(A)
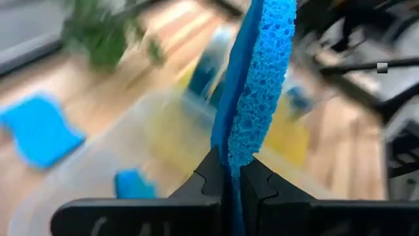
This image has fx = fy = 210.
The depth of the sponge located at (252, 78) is 7.8 cm.
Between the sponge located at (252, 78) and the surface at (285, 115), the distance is 45.5 cm.
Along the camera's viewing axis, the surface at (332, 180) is 44.8 cm out.
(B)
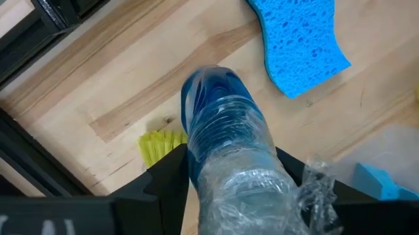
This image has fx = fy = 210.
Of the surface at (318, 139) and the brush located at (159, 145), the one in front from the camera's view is the brush located at (159, 145).
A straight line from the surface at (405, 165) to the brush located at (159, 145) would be 27.4 cm long.
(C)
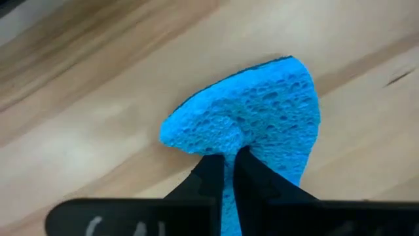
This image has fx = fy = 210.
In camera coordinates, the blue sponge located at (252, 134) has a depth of 8.9 cm.
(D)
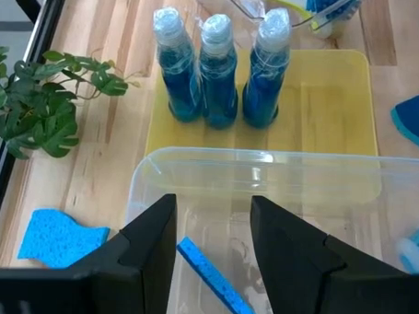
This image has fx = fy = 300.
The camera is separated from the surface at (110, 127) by 42.9 cm.
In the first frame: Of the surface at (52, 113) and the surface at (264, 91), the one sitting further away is the surface at (52, 113).
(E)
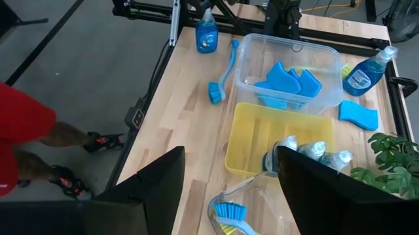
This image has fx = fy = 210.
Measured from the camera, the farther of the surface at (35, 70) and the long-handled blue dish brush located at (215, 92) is the surface at (35, 70).
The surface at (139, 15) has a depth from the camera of 81.7 cm.
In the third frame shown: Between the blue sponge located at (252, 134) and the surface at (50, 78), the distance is 7.9 cm.
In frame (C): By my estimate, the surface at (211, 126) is 8.3 cm from the camera.
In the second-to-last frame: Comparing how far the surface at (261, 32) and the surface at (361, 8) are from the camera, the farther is the surface at (361, 8).
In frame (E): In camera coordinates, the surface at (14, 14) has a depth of 194.0 cm.
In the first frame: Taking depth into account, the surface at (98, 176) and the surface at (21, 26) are 31.5 cm apart.
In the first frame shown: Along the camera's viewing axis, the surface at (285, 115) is 50.3 cm out.
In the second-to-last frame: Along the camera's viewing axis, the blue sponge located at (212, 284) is 28.3 cm out.
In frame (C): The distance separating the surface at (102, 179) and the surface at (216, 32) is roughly 8.3 cm.
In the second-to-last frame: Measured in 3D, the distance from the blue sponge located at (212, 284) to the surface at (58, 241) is 20.7 cm.
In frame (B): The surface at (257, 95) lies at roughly 20.6 cm from the camera.
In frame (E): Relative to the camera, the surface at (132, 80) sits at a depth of 171.3 cm.
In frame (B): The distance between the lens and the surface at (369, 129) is 22.4 cm.
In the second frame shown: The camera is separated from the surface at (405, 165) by 23.9 cm.
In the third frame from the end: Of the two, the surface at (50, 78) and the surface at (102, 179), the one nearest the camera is the surface at (50, 78).
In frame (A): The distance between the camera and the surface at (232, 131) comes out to 8.1 cm.
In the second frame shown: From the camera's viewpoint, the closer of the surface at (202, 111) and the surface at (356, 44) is the surface at (202, 111).
